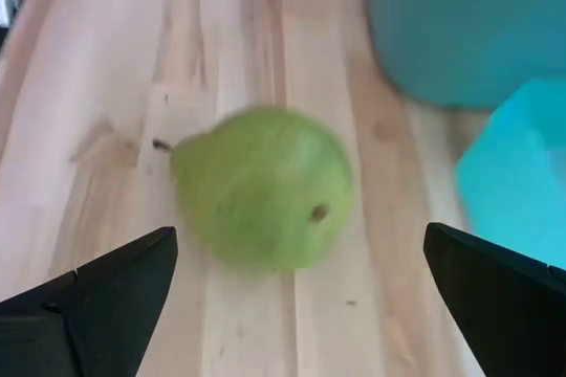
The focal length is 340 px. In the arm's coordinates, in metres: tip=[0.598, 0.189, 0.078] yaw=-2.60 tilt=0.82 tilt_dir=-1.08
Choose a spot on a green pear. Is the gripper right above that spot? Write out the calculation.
Green pear: pixel (263, 189)
Where the gripper would land: (288, 287)
Error right in the picture ≈ -0.016 m
Error up in the picture ≈ 0.030 m
Picture right, in the arm's axes = (cos(yaw), sin(yaw)) = (cos(-2.60), sin(-2.60)) = (-0.857, -0.516)
Picture up, in the arm's axes = (-sin(yaw), cos(yaw)) = (0.516, -0.857)
Move = error right · picture right + error up · picture up = -0.016 · (-0.857, -0.516) + 0.030 · (0.516, -0.857) = (0.029, -0.017) m
Goal = tip + move = (0.598, 0.189) + (0.029, -0.017) = (0.627, 0.172) m
Length of the move = √(0.029² + (-0.017)²) = 0.034 m
Lined up (within 0.02 m)? 0.034 ≥ 0.02, so no
